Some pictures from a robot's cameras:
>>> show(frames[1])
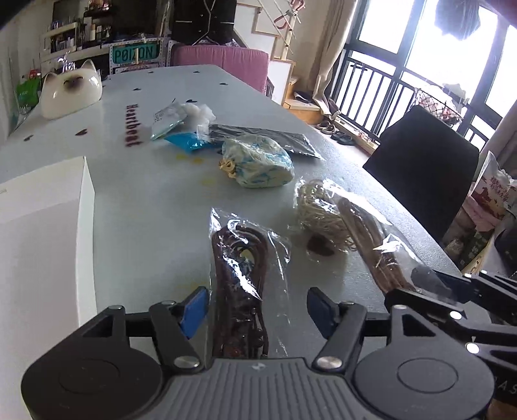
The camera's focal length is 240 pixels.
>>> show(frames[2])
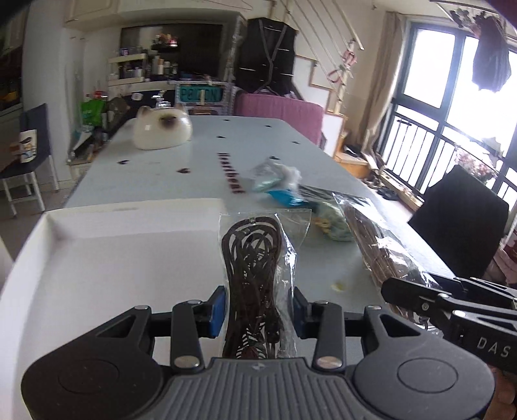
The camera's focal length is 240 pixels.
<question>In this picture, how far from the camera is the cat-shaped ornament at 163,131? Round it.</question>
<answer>approximately 22 inches</answer>
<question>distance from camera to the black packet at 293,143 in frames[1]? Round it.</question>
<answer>approximately 15 inches</answer>
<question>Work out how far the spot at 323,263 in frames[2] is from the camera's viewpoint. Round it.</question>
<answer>approximately 13 inches</answer>
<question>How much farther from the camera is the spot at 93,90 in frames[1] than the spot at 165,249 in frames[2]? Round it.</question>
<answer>4 inches</answer>
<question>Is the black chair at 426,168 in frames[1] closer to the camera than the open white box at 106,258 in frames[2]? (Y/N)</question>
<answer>N</answer>
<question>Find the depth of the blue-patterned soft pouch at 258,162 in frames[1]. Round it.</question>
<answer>approximately 10 inches</answer>
